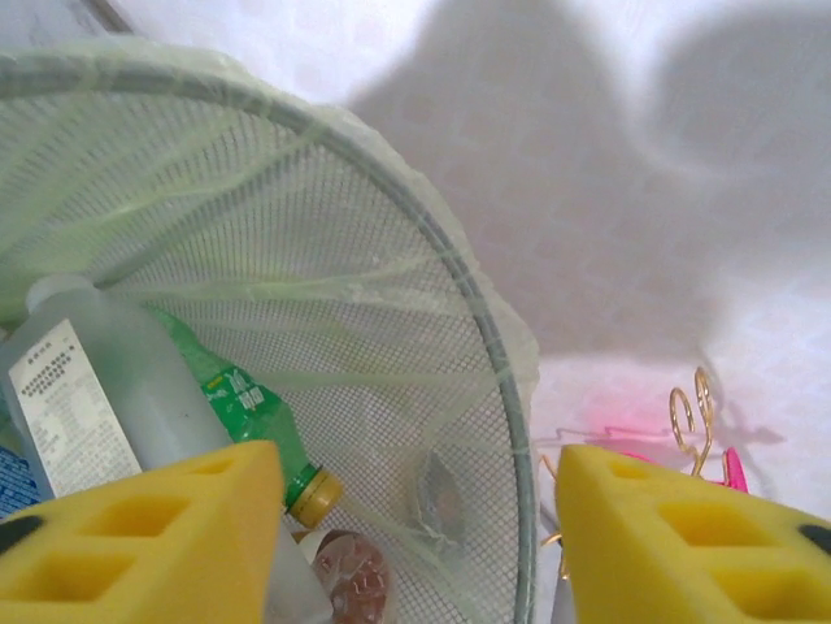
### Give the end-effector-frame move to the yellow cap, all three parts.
Left 4.9 cm, down 12.5 cm, forward 9.7 cm.

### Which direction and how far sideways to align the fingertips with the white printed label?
Left 14.0 cm.

